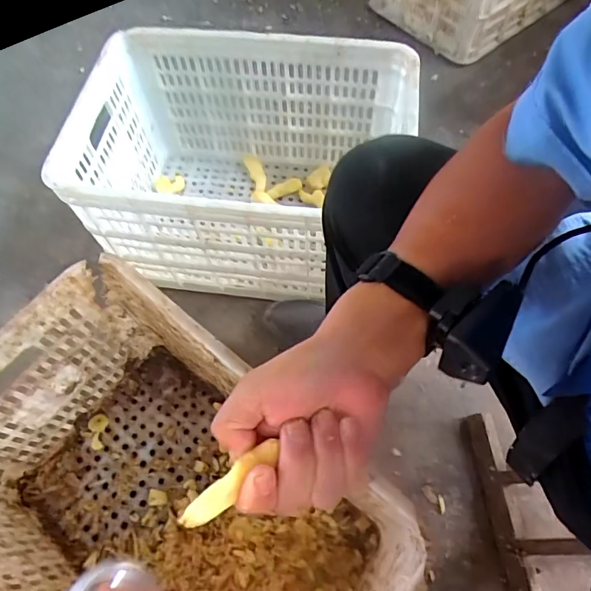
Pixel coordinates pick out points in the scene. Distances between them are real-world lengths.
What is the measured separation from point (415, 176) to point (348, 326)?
164 millimetres

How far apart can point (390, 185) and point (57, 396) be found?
552 millimetres

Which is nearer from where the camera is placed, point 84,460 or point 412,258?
point 412,258

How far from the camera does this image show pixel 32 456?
691 millimetres

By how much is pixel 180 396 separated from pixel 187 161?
496 mm

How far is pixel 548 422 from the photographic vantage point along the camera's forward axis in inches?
13.78

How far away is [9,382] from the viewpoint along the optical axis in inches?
22.52

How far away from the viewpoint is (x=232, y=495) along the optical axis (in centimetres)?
26.6

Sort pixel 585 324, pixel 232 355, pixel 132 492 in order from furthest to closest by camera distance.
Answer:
1. pixel 132 492
2. pixel 232 355
3. pixel 585 324

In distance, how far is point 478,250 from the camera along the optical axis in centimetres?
30.0

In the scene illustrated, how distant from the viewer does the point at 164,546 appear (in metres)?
0.66

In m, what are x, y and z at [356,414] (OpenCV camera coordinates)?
(0.037, 0.072, 0.274)

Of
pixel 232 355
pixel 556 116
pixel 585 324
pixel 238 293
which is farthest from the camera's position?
pixel 238 293

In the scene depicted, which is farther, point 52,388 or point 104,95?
point 104,95

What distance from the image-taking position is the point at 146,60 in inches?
31.13

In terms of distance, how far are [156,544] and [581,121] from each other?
716mm

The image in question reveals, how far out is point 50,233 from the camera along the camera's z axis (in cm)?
94.0

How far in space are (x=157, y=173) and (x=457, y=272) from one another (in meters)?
0.81

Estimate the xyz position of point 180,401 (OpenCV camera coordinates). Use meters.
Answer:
(-0.193, 0.179, 0.770)

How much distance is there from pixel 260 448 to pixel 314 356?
0.207 ft

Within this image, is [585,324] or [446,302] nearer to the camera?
[446,302]

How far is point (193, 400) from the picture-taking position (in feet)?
2.51

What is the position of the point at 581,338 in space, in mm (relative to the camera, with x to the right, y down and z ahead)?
(221, 33, 353)
